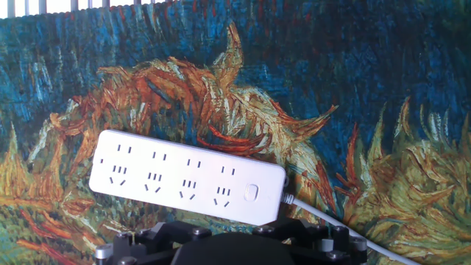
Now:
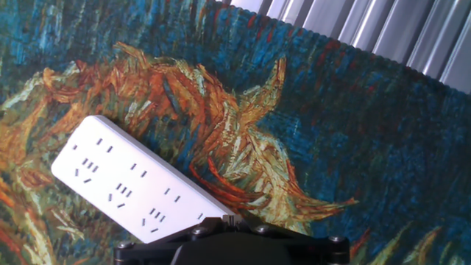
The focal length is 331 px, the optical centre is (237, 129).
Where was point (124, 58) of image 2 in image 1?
[109, 78]
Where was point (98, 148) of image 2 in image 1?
[120, 153]
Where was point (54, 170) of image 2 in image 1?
[92, 186]
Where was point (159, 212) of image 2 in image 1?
[189, 181]
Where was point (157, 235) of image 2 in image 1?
[196, 200]
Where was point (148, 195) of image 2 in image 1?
[175, 171]
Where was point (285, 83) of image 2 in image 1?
[241, 41]
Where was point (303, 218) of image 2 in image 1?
[303, 138]
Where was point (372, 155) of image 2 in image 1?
[332, 66]
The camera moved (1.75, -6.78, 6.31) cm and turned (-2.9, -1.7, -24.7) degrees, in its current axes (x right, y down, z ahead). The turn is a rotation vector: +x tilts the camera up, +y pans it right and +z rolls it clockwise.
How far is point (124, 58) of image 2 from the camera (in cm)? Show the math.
Match in image 1: (109, 78)
Lens distortion: small
Without the rotation = (109, 78) rotated by (2.9, 1.7, 24.7) degrees = (155, 15)
Parallax in y = 15 - 58 = -43 px
Pixels from centre = 15 - 129 = -114 px
Depth = (focal length * move down - pixels from centre * move ahead) / parallax = (331 * (-6.78) - (-114) * 6.31) / (-43) = (-2244.18 - (-719.34)) / (-43) = -1524.84 / (-43) = 35.5 cm
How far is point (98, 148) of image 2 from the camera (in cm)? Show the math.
Match in image 1: (120, 153)
Lens distortion: small
Without the rotation = (120, 153) rotated by (2.9, 1.7, 24.7) degrees = (135, 88)
Parallax in y = 88 - 148 = -60 px
Pixels from centre = 88 - 129 = -41 px
Depth = (focal length * move down - pixels from centre * move ahead) / parallax = (331 * (-6.78) - (-41) * 6.31) / (-60) = (-2244.18 - (-258.71)) / (-60) = -1985.47 / (-60) = 33.1 cm
